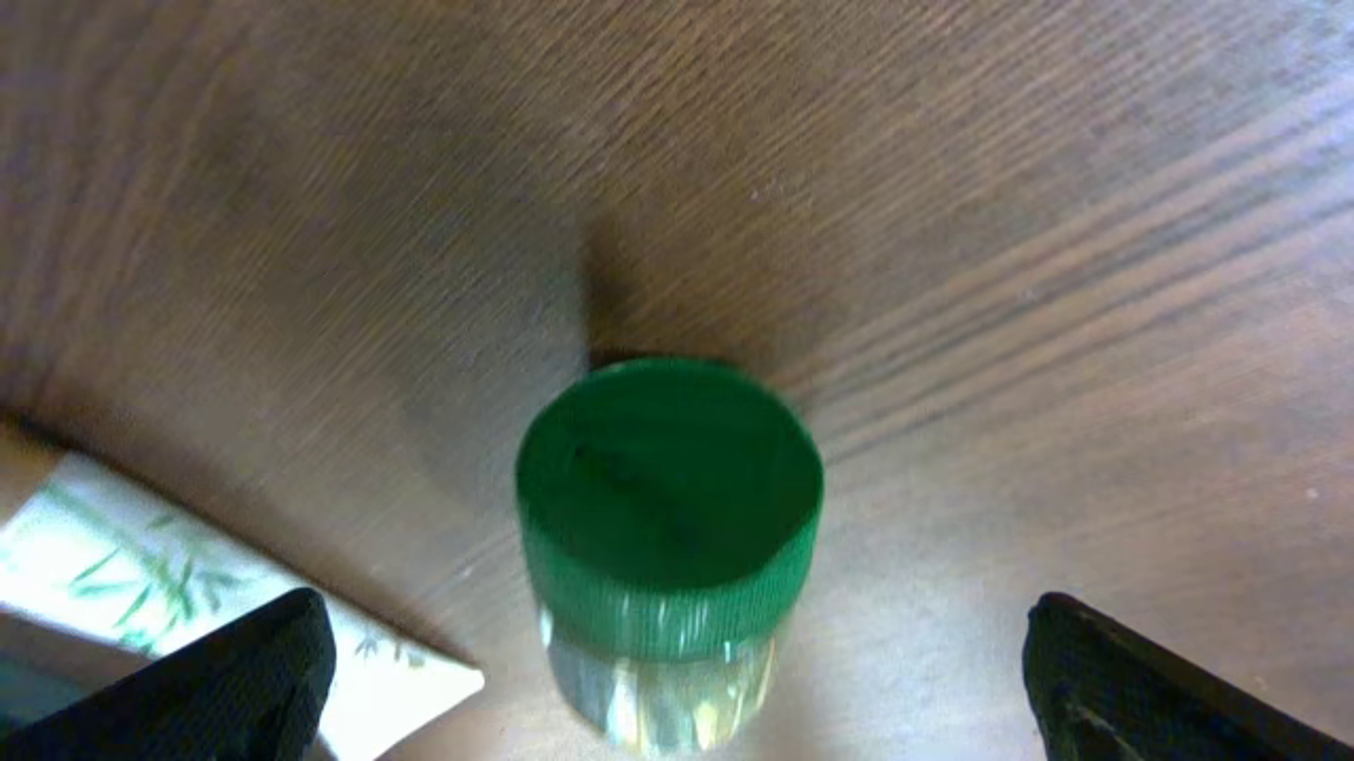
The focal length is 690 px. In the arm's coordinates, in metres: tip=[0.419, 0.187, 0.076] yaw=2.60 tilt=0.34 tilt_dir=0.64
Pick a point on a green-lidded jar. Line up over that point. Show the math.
Green-lidded jar: pixel (669, 463)
Going straight down, the gripper lands at: (721, 289)
Offset right in the picture ~ -0.006 m
Offset up in the picture ~ -0.020 m
Picture right, in the arm's axes = (cos(yaw), sin(yaw)) = (cos(2.60), sin(2.60)) = (-0.857, 0.516)
Picture up, in the arm's axes = (-sin(yaw), cos(yaw)) = (-0.516, -0.857)
Move = offset right * picture right + offset up * picture up = -0.006 * (-0.857, 0.516) + (-0.020) * (-0.516, -0.857) = (0.015, 0.014) m
New position = tip + move = (0.419, 0.187) + (0.015, 0.014) = (0.434, 0.201) m
Distance to move = sqrt(0.015**2 + 0.014**2) = 0.021 m
Already lined up (within 0.02 m)? 0.021 >= 0.02, so no
